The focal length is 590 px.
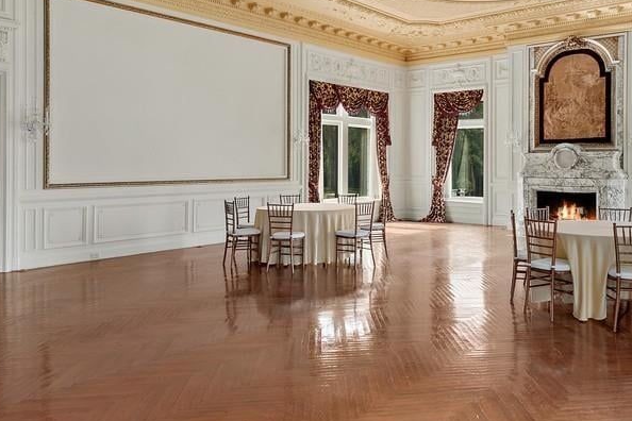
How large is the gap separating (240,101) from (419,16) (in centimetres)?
347

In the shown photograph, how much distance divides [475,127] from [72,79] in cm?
758

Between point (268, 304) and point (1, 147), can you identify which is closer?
point (268, 304)

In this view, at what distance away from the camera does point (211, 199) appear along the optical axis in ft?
30.1

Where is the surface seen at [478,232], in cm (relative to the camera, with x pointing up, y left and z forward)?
(-40, -296, 1043)

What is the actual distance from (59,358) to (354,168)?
28.3ft

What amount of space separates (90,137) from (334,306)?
4.32 metres

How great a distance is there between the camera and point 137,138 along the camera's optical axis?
8273mm

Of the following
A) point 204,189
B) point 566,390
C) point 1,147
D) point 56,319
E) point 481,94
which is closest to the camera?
point 566,390

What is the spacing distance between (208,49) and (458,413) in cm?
728

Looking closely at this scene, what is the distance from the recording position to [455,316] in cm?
483

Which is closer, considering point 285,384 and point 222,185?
point 285,384

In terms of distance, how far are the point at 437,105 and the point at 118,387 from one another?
987 cm

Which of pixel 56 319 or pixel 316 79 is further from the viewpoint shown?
pixel 316 79

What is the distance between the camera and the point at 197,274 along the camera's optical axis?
22.5 ft

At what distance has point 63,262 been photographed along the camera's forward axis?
25.3ft

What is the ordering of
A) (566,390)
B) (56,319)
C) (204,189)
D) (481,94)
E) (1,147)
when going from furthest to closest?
(481,94), (204,189), (1,147), (56,319), (566,390)

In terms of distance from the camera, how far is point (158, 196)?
28.1 feet

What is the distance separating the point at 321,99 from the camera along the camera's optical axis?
10736mm

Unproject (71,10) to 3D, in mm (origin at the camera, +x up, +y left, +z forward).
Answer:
(2490, 2973, 7515)

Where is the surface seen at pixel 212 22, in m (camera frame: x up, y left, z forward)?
(2.87, 1.55, 9.01)

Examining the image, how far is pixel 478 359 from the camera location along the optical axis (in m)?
3.79

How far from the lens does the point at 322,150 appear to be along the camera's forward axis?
11486 mm
